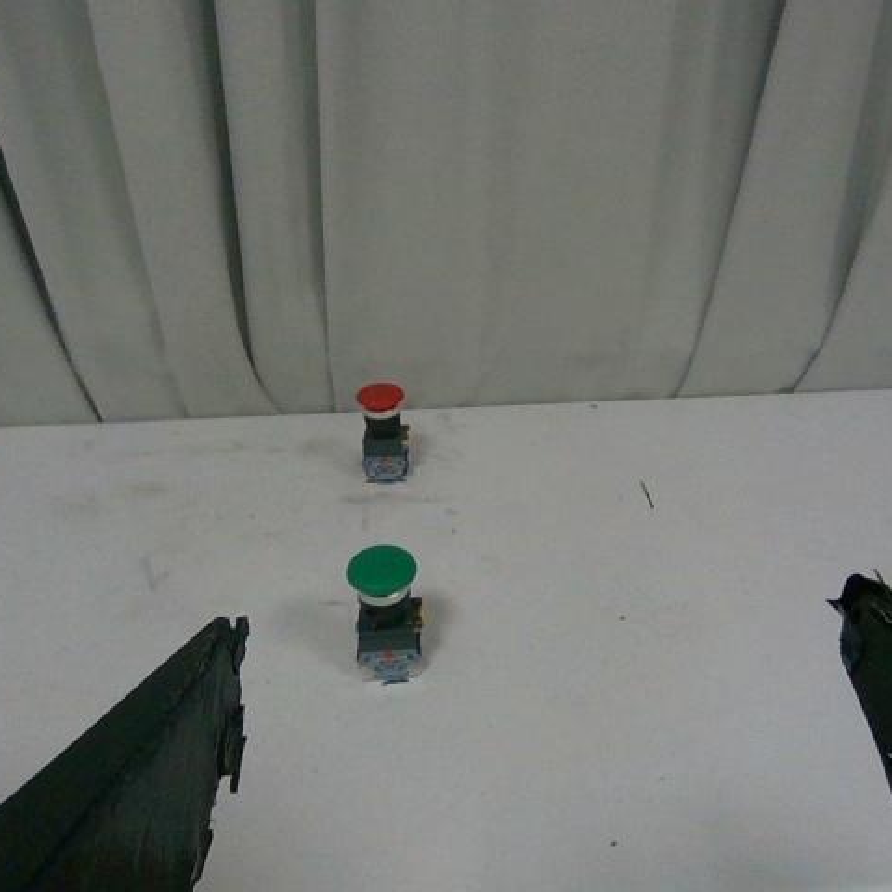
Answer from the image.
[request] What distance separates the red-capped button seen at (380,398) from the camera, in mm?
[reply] About 575 mm from the camera.
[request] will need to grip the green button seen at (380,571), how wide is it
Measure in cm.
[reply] I'd put it at 3.6 cm.
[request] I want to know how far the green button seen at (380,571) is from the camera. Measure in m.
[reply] 0.395 m or so.
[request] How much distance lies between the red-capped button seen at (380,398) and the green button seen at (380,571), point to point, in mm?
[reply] Just about 210 mm.
